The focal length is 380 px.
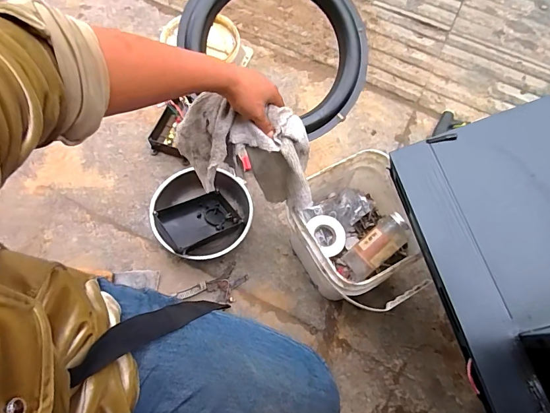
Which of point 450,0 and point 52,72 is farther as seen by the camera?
point 450,0

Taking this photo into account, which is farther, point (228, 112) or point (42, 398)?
point (228, 112)

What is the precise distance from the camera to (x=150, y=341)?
0.416 metres

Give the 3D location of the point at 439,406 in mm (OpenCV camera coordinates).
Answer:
(301, 366, 695)

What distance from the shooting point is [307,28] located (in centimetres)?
106.4

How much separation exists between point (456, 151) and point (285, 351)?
0.341m

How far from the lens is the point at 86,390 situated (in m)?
0.358

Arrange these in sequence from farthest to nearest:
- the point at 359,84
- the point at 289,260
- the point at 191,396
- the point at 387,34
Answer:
the point at 387,34 > the point at 289,260 > the point at 359,84 > the point at 191,396

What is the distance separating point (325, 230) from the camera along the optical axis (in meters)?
0.717

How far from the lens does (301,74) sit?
3.251ft

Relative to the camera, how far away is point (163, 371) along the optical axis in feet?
1.344

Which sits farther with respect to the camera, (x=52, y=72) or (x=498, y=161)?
(x=498, y=161)

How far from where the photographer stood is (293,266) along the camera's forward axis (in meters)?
0.784

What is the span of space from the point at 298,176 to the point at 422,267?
39.2cm

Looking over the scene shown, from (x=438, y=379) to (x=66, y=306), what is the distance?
65.7cm

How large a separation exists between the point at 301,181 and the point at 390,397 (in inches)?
17.50

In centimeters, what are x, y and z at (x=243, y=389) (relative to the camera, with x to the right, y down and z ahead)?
(-3.5, 20.6, 42.7)

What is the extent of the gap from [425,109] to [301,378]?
0.780m

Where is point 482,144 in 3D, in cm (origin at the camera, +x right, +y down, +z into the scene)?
(26.5, -8.0, 48.5)

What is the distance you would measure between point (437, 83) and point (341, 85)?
0.574 metres

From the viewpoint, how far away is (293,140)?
0.557 metres

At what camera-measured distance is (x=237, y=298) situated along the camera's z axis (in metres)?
0.753

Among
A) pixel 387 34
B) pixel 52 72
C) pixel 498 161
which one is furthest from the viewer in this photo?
pixel 387 34
